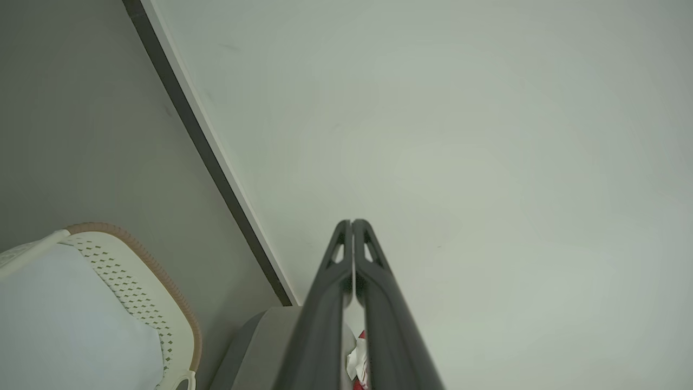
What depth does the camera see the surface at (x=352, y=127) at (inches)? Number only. 24.8
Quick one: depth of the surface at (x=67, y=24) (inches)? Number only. 16.3
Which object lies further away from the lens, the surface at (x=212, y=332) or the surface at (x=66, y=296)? surface at (x=212, y=332)
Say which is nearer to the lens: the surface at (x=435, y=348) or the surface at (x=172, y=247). surface at (x=172, y=247)
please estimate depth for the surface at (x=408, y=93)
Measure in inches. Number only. 22.8
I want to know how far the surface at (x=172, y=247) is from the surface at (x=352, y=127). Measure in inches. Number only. 19.6
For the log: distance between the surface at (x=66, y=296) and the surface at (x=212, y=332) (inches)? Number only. 15.3
